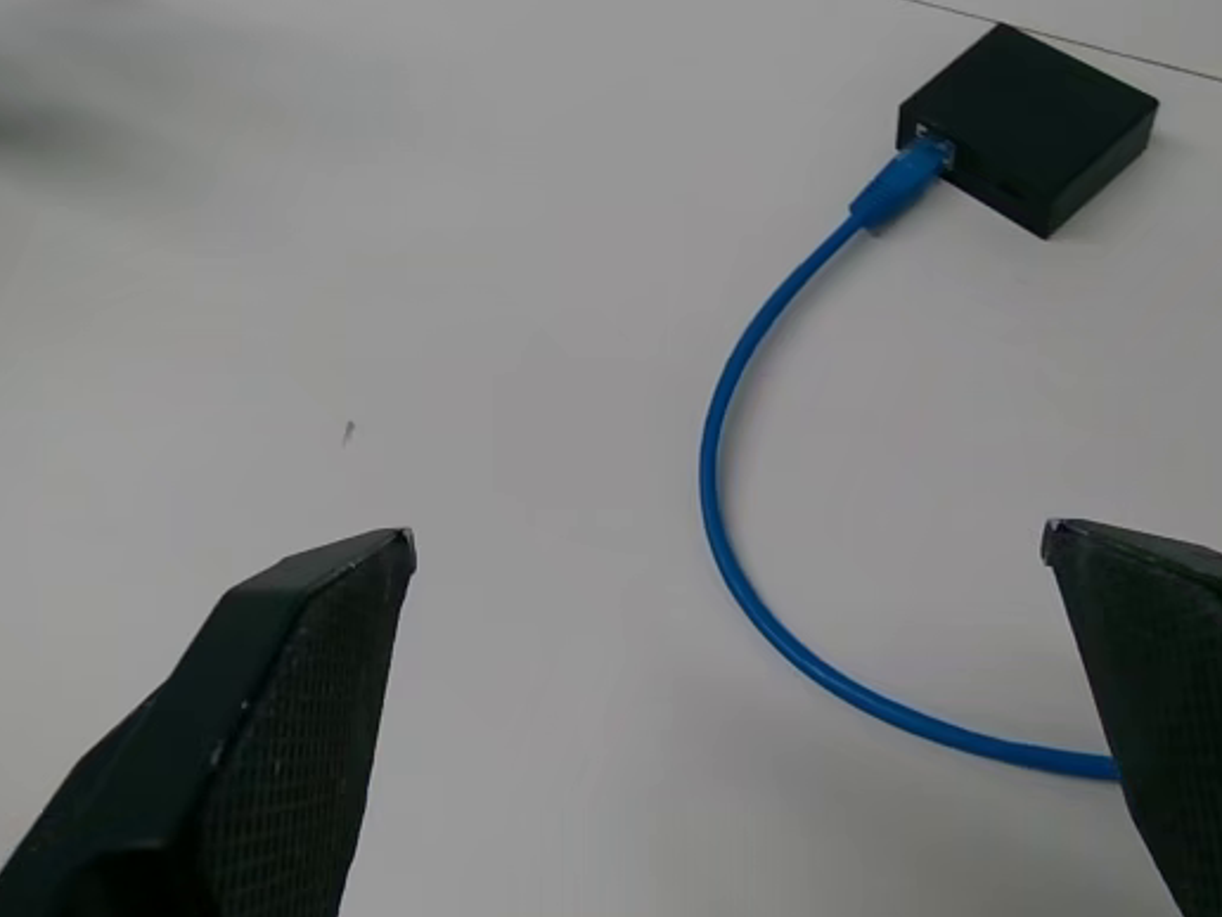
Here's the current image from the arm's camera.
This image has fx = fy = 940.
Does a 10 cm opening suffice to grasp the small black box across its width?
Yes

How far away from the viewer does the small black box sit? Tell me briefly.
About 25.9 cm from the camera.

